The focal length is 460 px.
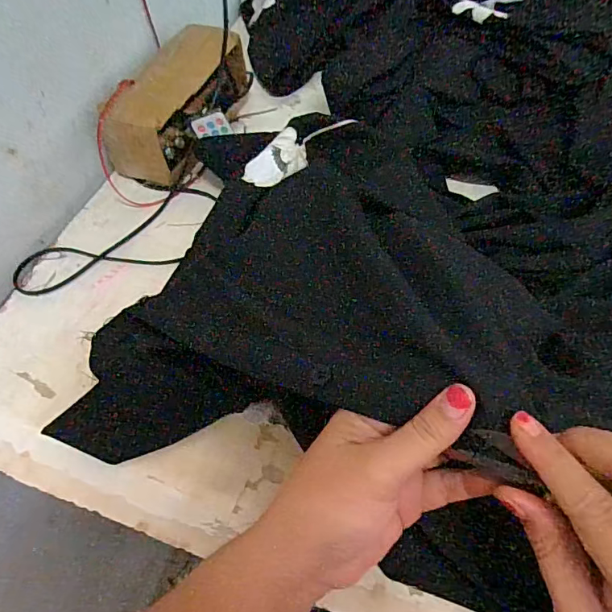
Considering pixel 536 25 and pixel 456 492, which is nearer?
pixel 456 492

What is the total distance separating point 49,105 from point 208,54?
168 mm

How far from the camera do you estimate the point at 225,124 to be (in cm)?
49.2

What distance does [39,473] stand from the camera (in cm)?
34.6

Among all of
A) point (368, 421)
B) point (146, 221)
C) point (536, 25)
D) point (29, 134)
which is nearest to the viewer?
point (368, 421)

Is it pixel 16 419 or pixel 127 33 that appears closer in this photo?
pixel 16 419

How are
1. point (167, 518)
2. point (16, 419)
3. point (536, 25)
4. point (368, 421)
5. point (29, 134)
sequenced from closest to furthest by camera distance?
point (368, 421), point (167, 518), point (16, 419), point (29, 134), point (536, 25)

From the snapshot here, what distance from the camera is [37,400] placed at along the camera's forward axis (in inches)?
14.72

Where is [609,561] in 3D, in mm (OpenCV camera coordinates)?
(111, 93, 168)

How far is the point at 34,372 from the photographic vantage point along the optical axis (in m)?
0.386

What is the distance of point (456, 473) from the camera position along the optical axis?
233mm

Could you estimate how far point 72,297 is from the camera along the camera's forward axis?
42.5 cm

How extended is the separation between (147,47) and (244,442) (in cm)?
44.7

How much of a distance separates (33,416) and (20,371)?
0.142ft

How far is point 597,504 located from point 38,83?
19.87 inches

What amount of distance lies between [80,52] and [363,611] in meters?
0.529

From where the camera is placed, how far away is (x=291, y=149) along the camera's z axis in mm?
361

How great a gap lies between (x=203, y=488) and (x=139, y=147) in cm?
32.5

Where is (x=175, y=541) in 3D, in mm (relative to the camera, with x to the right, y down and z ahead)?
(-89, 161, 316)

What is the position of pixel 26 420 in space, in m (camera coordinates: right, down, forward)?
(-0.222, 0.091, 0.367)

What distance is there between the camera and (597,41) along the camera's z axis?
0.513 metres

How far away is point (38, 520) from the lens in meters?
0.553

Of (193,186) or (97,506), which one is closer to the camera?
(97,506)
